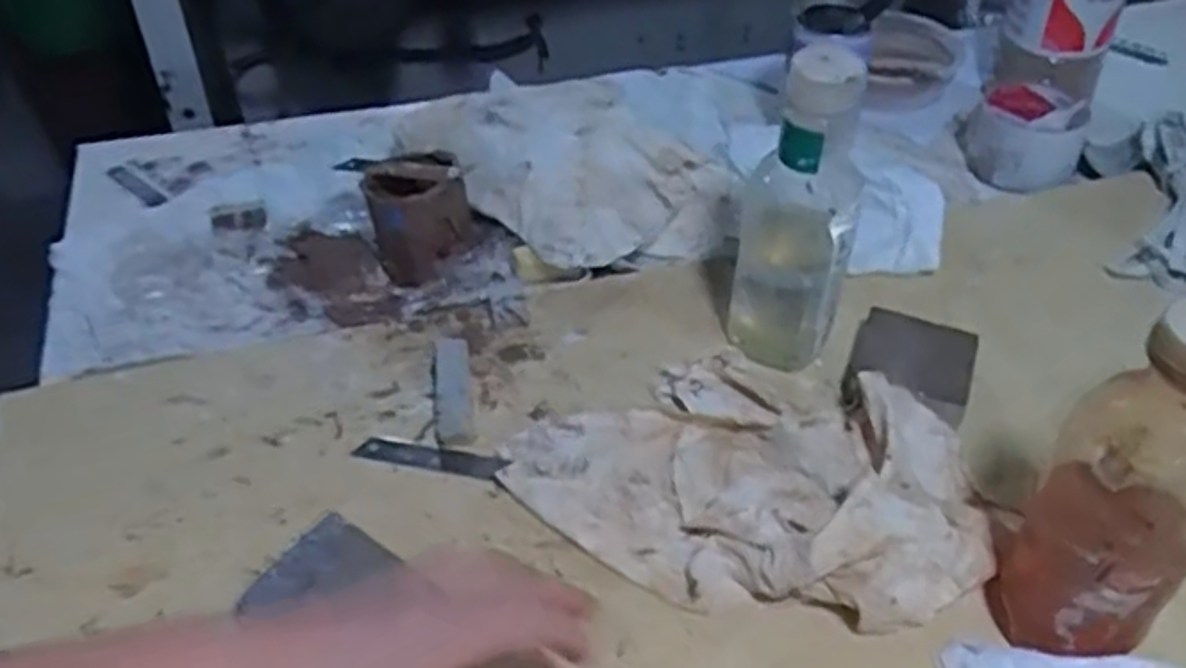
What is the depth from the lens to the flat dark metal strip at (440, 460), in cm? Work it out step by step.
Edge pixels: (358, 445), (500, 470)
Actual span across the line of sight ≈ 8.4 cm
Span in the image = √((500 − 358)² + (470 − 445)²) = 144 px
Focal length ≈ 1040 px
Distance = focal length × actual span / span in the image = 1040 × 8.4 / 144 = 60.7 cm
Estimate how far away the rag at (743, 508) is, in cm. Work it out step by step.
Edge pixels: (496, 476), (991, 542)
Actual span across the line of sight ≈ 27.6 cm
Span in the image = √((991 − 496)² + (542 − 476)²) = 499 px
Distance = focal length × actual span / span in the image = 1040 × 27.6 / 499 = 57.5 cm
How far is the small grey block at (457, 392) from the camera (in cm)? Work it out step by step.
Edge pixels: (449, 338), (456, 446)
Actual span across the line of sight ≈ 6.6 cm
Span in the image = √((456 − 449)² + (446 − 338)²) = 108 px
Distance = focal length × actual span / span in the image = 1040 × 6.6 / 108 = 63.6 cm
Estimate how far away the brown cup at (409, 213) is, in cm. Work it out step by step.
Edge pixels: (391, 158), (425, 282)
Actual span across the line of sight ≈ 9.0 cm
Span in the image = √((425 − 391)² + (282 − 158)²) = 129 px
Distance = focal length × actual span / span in the image = 1040 × 9.0 / 129 = 72.6 cm
